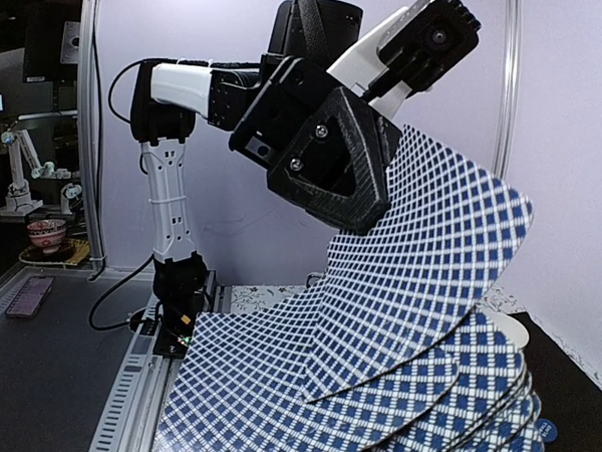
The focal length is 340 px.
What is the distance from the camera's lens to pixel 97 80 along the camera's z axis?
2.011ft

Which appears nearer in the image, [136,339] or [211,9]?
[136,339]

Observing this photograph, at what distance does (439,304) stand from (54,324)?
706 mm

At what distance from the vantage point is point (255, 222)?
0.789 metres

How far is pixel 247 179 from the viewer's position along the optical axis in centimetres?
75.3

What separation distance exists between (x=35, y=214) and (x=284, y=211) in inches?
39.14

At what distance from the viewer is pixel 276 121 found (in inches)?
6.88

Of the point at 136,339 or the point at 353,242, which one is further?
the point at 136,339

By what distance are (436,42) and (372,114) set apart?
52mm

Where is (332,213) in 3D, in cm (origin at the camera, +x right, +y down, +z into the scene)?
(1.2, -0.5, 13.4)

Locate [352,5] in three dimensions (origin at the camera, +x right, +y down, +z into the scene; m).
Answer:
(0.038, -0.161, 0.213)

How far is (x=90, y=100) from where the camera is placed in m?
0.618

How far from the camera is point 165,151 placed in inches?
18.89

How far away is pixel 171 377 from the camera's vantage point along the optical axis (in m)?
0.471

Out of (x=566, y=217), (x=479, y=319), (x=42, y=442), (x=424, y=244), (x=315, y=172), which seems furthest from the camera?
(x=566, y=217)

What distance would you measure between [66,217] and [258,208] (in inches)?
29.10

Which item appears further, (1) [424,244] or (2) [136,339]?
(2) [136,339]

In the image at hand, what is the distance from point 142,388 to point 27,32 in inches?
32.60

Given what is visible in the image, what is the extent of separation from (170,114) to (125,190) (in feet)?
1.096

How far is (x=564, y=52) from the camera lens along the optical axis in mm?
552

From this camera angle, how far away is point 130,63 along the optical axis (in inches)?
24.23

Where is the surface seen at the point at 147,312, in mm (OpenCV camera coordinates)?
(-305, 174, 624)

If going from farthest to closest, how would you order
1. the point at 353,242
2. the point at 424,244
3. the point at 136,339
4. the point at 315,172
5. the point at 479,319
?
the point at 136,339 > the point at 315,172 > the point at 353,242 > the point at 424,244 > the point at 479,319
